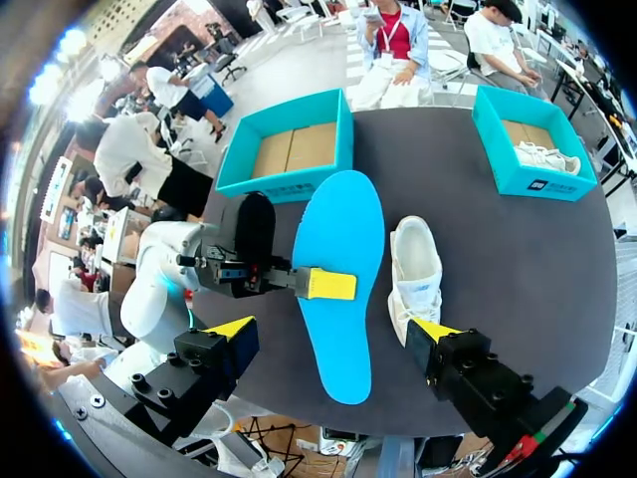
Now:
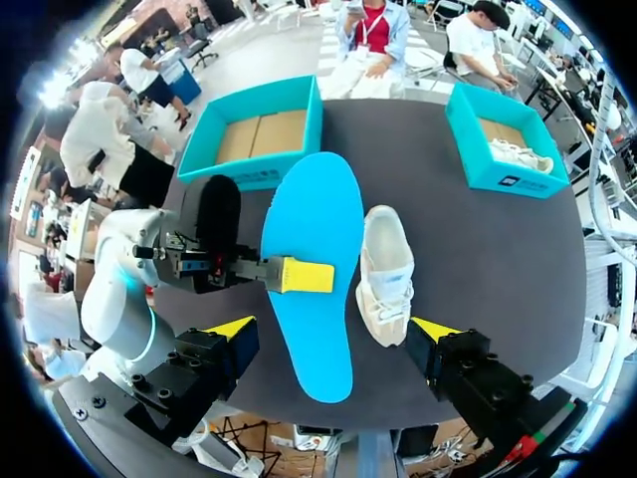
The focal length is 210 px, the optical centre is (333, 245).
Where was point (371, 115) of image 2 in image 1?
[400, 124]
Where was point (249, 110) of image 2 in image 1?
[282, 124]
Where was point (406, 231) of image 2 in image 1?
[436, 240]
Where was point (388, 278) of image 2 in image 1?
[416, 287]
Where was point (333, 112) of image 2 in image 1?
[364, 123]
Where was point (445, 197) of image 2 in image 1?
[475, 205]
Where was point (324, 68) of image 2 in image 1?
[353, 76]
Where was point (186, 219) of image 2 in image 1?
[225, 233]
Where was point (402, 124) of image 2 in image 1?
[431, 133]
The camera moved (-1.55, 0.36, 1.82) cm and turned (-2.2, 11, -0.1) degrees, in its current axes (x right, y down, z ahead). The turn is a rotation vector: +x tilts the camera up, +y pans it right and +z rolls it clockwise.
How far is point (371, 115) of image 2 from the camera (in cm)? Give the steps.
In image 1: (400, 124)
Lens distortion: too large to triangulate
Estimated depth ≈ 54.6 cm
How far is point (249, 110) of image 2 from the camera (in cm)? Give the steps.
In image 1: (282, 124)
Lens distortion: too large to triangulate
Estimated depth ≈ 55.0 cm
